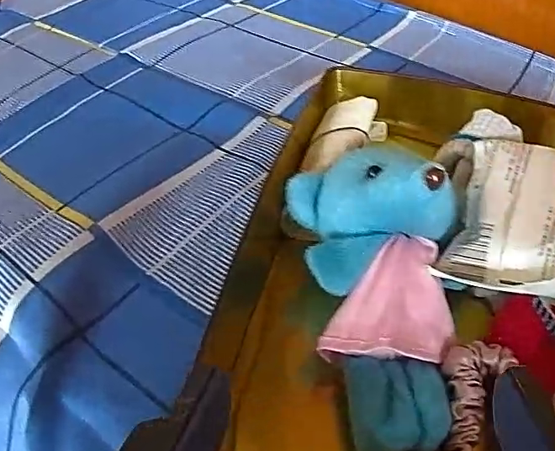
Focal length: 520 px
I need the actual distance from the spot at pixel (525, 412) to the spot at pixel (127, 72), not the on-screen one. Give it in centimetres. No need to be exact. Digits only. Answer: 40
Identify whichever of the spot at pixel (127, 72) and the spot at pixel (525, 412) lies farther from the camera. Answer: spot at pixel (127, 72)
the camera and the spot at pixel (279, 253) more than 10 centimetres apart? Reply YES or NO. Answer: YES
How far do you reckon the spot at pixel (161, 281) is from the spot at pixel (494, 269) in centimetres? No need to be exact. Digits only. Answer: 16
